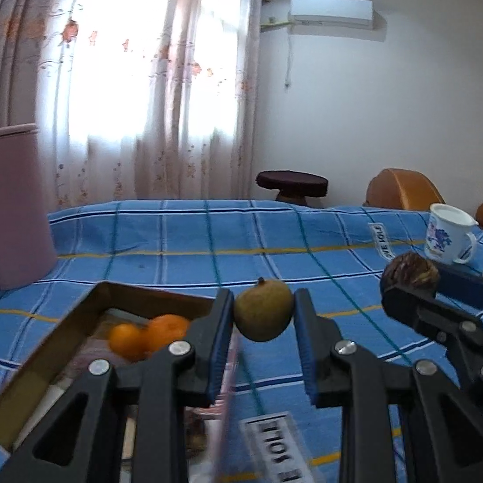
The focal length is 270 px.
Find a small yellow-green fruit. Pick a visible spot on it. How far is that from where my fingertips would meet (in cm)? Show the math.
Where the fingertips would meet: pixel (262, 299), depth ≈ 13.1 cm
Small yellow-green fruit: pixel (264, 306), depth ≈ 10.7 cm
Forward = object depth - fingertip depth = 10.7 - 13.1 = -2.4 cm
Right of the fingertips ≈ 0.1 cm
Down from the fingertips ≈ -0.3 cm
Total distance = √(forward² + right² + down²) = √((-2.4)² + 0.1² + (-0.3)²) = 2.4 cm
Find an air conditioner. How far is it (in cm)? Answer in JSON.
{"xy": [338, 11], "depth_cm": 182.7}
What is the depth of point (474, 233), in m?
0.467
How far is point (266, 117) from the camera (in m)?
2.518
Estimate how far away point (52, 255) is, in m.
0.317
